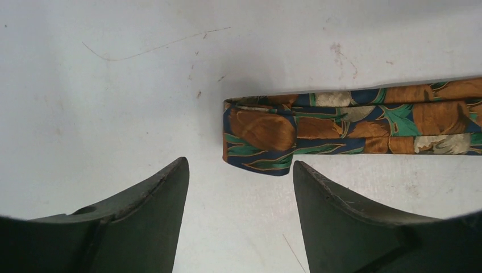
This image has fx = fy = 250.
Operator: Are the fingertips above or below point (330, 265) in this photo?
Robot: The fingertips appear above point (330, 265) in the photo.
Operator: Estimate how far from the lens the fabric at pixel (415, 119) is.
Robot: 0.241 metres, roughly.
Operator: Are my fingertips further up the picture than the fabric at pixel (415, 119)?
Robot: No.
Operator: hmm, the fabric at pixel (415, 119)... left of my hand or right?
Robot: From what I can see, right.
